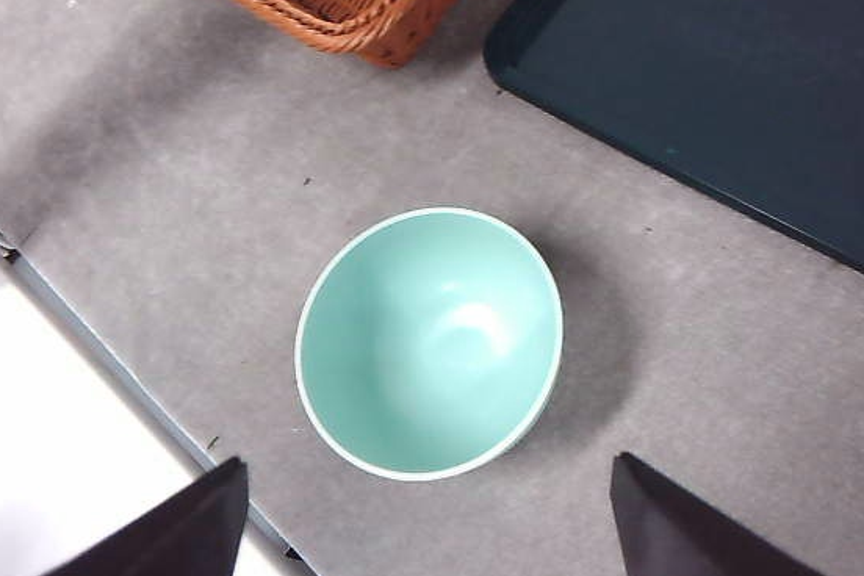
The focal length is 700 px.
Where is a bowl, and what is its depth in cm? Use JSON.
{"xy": [429, 343], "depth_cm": 35.0}
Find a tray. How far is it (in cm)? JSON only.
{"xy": [731, 79], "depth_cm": 34.4}
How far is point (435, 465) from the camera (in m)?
0.286
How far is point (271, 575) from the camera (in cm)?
34.6
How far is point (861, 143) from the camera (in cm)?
31.3
